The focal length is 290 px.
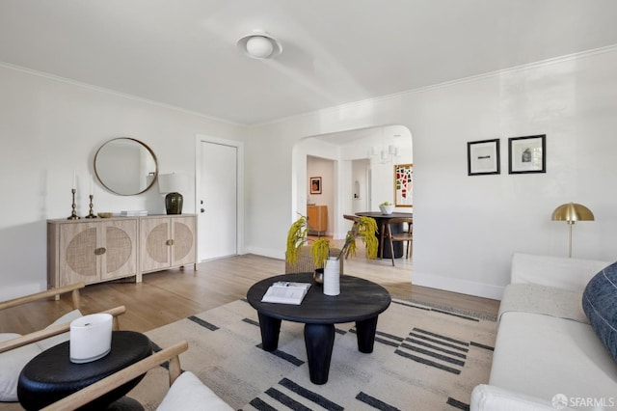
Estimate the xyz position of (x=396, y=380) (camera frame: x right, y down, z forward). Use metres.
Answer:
(0.52, 1.04, 1.75)

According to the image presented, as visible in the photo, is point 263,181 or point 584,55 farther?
point 263,181

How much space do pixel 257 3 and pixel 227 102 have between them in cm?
234

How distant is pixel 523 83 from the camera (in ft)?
9.92

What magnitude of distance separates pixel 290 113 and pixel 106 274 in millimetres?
3364

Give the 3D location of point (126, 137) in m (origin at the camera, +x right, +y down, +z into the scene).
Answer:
(-2.45, -0.92, 3.97)

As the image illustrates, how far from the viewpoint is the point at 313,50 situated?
8.81 feet

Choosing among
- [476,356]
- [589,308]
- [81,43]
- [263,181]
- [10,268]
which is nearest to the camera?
[589,308]

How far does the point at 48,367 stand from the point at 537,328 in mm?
2212

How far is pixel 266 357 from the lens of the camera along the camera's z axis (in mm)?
1998

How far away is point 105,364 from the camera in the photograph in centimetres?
111

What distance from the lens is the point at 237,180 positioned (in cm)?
553

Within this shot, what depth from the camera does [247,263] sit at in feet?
15.8

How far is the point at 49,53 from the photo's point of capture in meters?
2.79

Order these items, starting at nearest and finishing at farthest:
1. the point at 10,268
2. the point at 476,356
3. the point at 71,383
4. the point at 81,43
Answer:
the point at 71,383, the point at 476,356, the point at 81,43, the point at 10,268

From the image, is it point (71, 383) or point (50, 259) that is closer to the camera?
point (71, 383)

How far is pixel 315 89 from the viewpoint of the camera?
3.67 metres

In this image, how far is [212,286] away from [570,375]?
3.32 m

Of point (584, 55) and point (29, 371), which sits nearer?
point (29, 371)

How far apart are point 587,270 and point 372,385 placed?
1.76 m

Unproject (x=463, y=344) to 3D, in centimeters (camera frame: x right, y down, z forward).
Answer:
(114, 103, 217)

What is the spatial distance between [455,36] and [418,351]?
8.24 ft

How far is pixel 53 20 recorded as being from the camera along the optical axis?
2254mm
